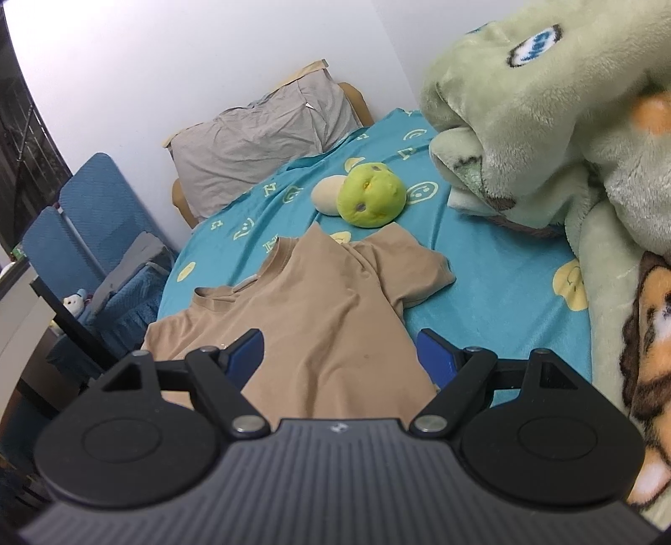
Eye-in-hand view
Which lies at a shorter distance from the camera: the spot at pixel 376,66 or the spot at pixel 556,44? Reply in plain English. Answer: Of the spot at pixel 376,66 and the spot at pixel 556,44, the lower depth value goes to the spot at pixel 556,44.
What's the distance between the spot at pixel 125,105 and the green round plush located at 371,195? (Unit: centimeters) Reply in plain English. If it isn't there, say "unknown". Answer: The spot at pixel 125,105 and the green round plush located at 371,195 sit about 119 cm from each other.
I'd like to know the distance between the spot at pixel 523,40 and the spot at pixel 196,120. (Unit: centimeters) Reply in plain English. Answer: The segment joining the spot at pixel 523,40 and the spot at pixel 196,120 has a length of 121 cm.
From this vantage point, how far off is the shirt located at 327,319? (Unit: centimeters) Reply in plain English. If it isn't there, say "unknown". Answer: The shirt located at 327,319 appears at a camera distance of 36 cm.
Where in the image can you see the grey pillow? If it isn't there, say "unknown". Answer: 260,143
